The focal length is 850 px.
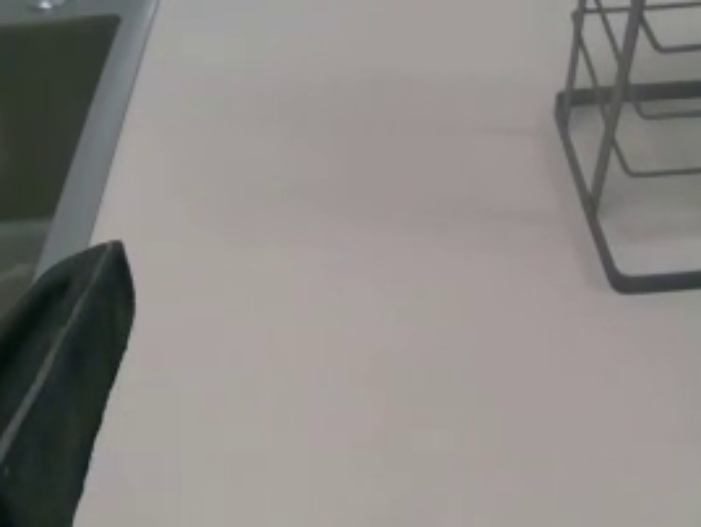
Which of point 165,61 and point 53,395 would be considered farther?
point 165,61

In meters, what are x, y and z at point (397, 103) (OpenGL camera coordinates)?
(0.030, 0.099, -0.530)

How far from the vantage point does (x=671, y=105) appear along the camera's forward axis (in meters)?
0.506

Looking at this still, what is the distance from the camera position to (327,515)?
333 mm

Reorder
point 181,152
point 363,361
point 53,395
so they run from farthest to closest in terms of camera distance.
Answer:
point 181,152 > point 363,361 > point 53,395

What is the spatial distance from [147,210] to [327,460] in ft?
0.633

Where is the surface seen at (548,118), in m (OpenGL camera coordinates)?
(0.119, 0.086, -0.508)

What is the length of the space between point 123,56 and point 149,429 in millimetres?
317

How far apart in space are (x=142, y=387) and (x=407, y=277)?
136 millimetres

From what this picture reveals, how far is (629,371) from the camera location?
370 millimetres

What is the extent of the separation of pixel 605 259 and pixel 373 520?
0.578ft

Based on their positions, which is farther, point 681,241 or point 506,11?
point 506,11

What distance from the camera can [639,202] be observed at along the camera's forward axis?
44.6 cm

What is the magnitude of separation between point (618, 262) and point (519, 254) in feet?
0.160

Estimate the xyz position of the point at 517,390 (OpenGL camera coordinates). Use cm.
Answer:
(7.4, -5.5, -36.8)

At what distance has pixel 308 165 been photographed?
49.1 centimetres

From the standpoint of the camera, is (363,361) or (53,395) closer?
(53,395)

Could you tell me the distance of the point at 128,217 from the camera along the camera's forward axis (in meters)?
0.469

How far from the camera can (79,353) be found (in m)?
0.107

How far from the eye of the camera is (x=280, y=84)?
554 mm

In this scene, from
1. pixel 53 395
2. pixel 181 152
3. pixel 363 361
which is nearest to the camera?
pixel 53 395

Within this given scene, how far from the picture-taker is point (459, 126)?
1.667 feet

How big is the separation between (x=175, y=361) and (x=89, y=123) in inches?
8.14
